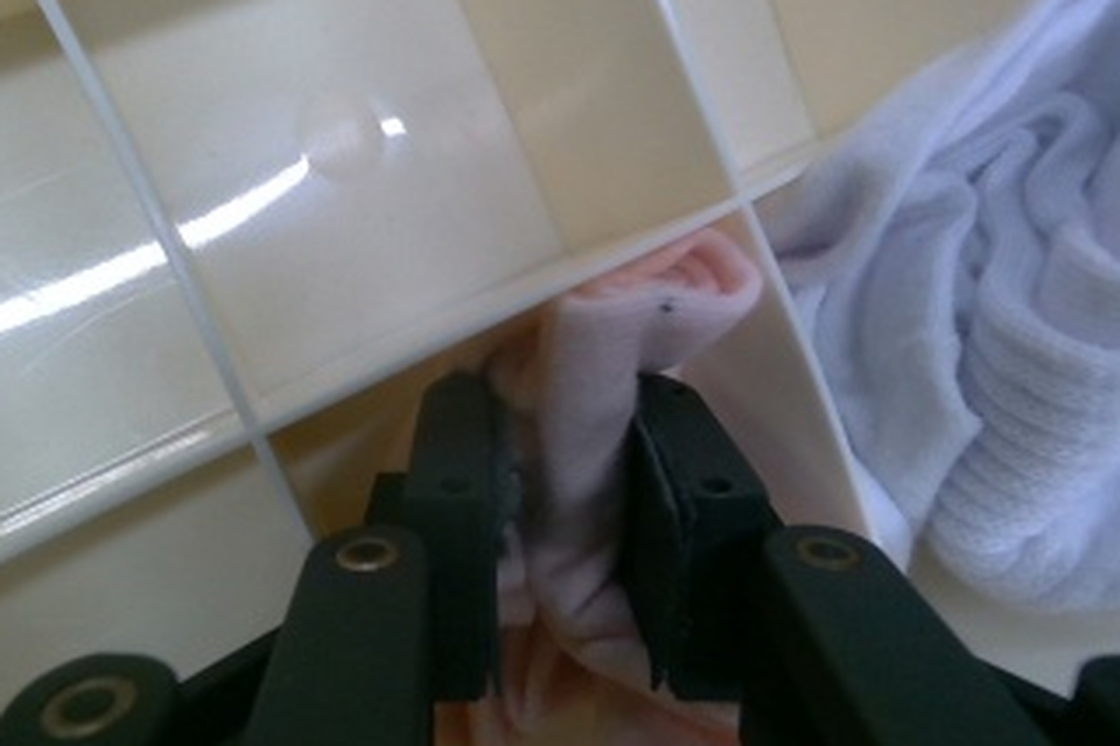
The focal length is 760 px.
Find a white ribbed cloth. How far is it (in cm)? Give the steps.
Pixel: (999, 229)
Endpoints: (997, 36), (997, 593)
Apparent span = 593 − 36 = 557 px
Real span ≈ 6.2 cm
Distance = focal length × real span / apparent span = 760 × 6.2 / 557 = 8.5 cm
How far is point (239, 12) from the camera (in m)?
0.111
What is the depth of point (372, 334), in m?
0.118
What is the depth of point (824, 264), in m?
0.085
